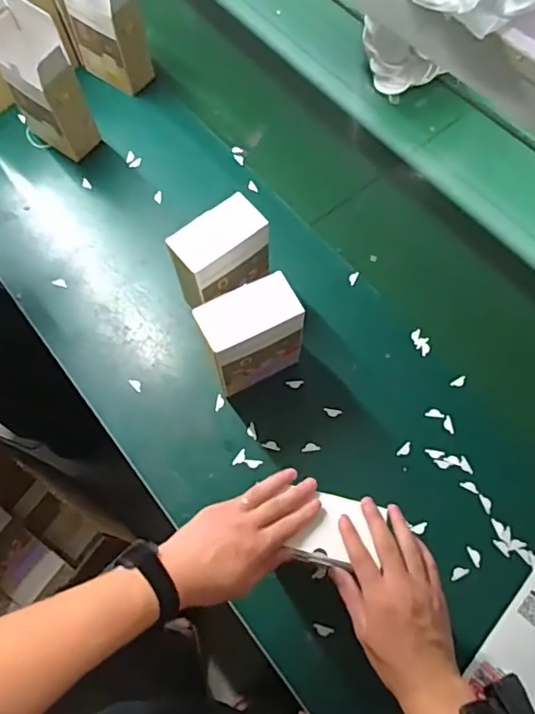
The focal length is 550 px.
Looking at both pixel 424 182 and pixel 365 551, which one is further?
pixel 424 182

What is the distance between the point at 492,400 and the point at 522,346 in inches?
3.53

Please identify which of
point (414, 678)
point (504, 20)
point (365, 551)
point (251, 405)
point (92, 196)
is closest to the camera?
point (504, 20)

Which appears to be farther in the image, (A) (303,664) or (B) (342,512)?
(A) (303,664)

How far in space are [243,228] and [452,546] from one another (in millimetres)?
484

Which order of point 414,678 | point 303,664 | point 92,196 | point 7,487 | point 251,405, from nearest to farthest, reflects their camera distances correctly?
point 414,678, point 303,664, point 251,405, point 92,196, point 7,487

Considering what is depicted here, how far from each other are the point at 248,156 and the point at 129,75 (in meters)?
0.255

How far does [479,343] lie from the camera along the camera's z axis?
2.637ft

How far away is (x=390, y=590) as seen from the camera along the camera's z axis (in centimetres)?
52.1

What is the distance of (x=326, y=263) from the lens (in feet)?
2.873

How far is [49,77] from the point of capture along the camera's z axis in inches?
31.14

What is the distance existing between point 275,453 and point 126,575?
318mm

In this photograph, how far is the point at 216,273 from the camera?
2.345 feet

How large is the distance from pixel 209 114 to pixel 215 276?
437 millimetres

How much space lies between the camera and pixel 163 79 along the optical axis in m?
1.038

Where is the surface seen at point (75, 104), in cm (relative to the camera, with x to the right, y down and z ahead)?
(-30.7, -40.4, 86.2)

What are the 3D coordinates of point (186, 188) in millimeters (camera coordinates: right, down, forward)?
(-137, -284, 922)

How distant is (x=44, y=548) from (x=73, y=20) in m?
1.044

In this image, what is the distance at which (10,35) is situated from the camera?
2.664 feet

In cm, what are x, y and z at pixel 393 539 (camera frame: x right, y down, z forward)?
(12.3, 17.7, 55.1)

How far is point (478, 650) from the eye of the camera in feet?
2.200

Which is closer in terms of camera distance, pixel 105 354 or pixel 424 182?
pixel 105 354

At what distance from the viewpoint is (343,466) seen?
75.6 cm
